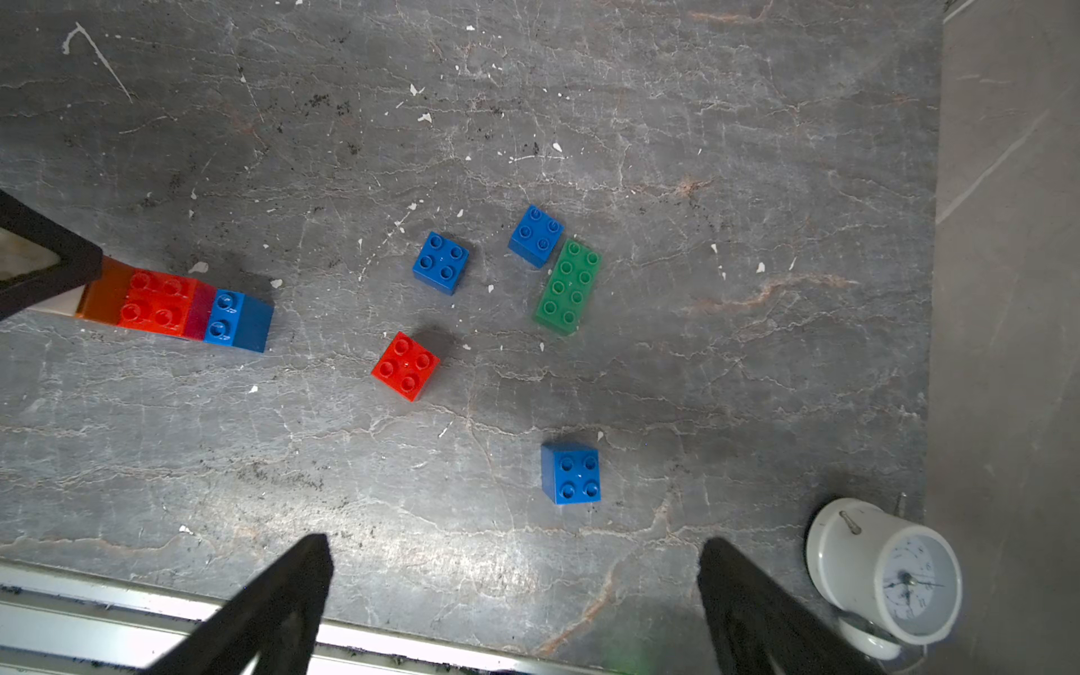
open gripper how much for the red brick at (406, 366) (centimetres)? Just the number.
3.2

Could you check which is nearer to the camera, the red brick at (406, 366) or the green long brick at (567, 286)?
red brick

How far away from the viewer does the small white clock sit (centimetres)? Just the number.
26.7

